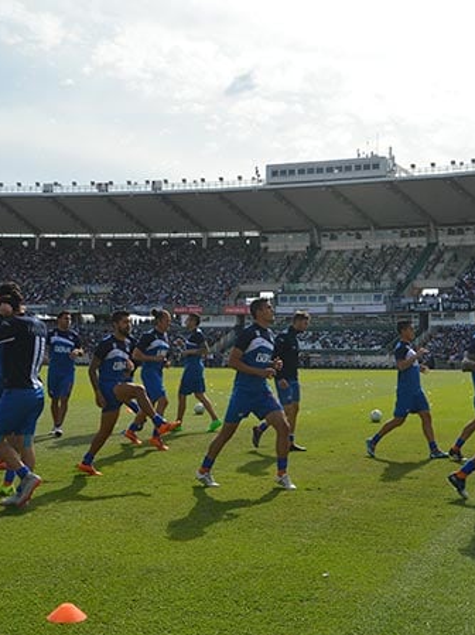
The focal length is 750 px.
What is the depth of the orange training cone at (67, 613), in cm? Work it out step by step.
Edge pixels: (46, 617), (87, 617)
Actual size ≈ 25.0 cm
Size in pixels = 87 - 46 = 41 px
Depth = focal length * actual size / size in pixels = 750 * 25.0 / 41 = 457.3 cm
